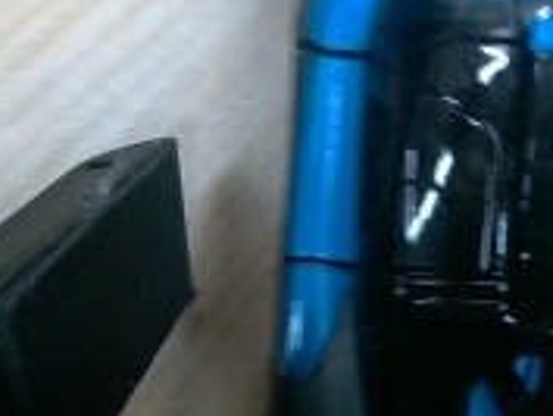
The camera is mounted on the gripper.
In camera coordinates, the spot at pixel (176, 408) has a depth of 0.107 m.
Of the two, the spot at pixel (29, 76) and the spot at pixel (67, 308), the one nearest the camera is the spot at pixel (67, 308).
The camera sees the spot at pixel (60, 326) at a depth of 0.070 m.
From where the picture was taken, the spot at pixel (479, 104) is about 0.065 m away.
Going straight from the spot at pixel (479, 104) to the spot at pixel (60, 326) covers 0.045 m.
The image puts the spot at pixel (423, 173) at a depth of 0.067 m.
